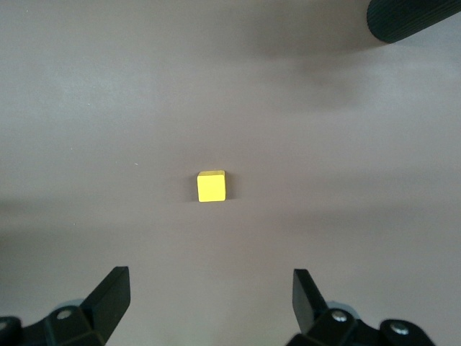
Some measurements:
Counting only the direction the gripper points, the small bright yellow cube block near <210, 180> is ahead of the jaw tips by 0.351 metres.
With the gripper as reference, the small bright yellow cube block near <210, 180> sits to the left.
